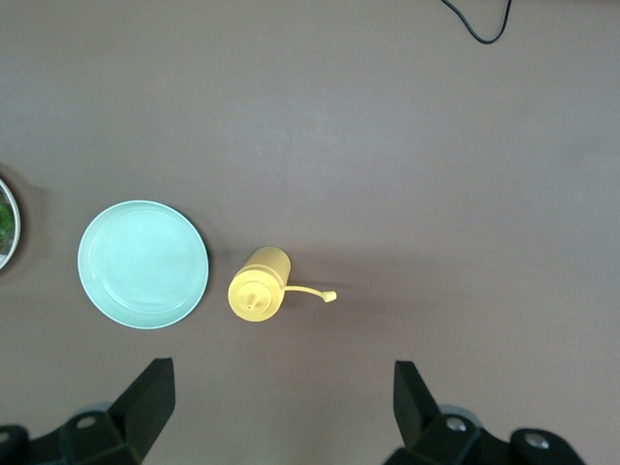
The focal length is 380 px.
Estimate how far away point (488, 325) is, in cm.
59.9
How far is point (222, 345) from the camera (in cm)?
60.4
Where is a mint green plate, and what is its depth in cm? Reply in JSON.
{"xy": [142, 262], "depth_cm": 58.0}
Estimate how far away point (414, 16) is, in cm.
54.2
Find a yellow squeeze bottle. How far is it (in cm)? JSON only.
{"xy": [257, 288], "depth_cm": 41.7}
